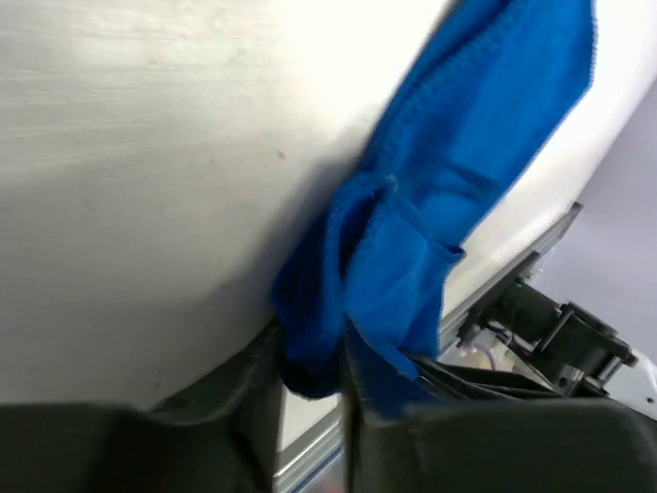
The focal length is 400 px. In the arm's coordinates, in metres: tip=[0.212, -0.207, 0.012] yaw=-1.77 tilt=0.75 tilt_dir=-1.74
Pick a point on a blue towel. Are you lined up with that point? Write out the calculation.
Blue towel: at (496, 79)
Where the gripper would land if lowered vertically: (300, 303)
Offset right in the image ≈ 0.099 m
Offset up in the image ≈ 0.059 m
Image right, in the arm's axes = (cos(yaw), sin(yaw)) = (cos(-1.77), sin(-1.77)) = (-0.198, -0.980)
Image up, in the arm's axes = (-sin(yaw), cos(yaw)) = (0.980, -0.198)
Move = offset right · image right + offset up · image up = 0.099 · (-0.198, -0.980) + 0.059 · (0.980, -0.198) = (0.038, -0.109) m
Goal = tip + move = (0.212, -0.207) + (0.038, -0.109) = (0.250, -0.316) m
Distance to move = √(0.038² + (-0.109)²) = 0.115 m
Lined up (within 0.02 m)? 0.115 ≥ 0.02, so no
